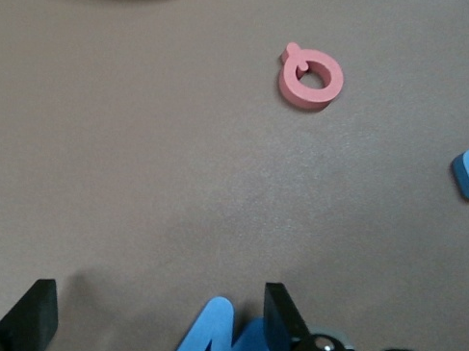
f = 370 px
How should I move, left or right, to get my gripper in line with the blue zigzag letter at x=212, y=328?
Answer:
Hmm, right.
